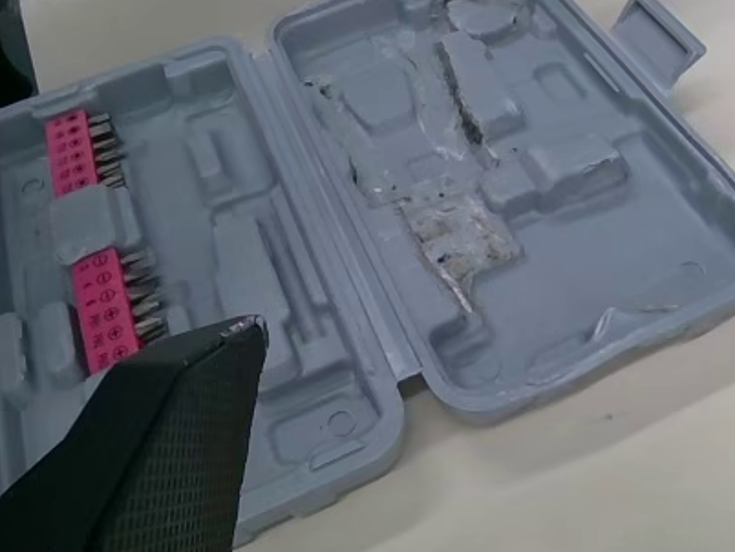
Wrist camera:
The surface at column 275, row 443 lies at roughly 0.214 m from the camera.
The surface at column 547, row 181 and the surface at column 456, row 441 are 0.096 m apart.
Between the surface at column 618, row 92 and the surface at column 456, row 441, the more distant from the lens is the surface at column 618, row 92.
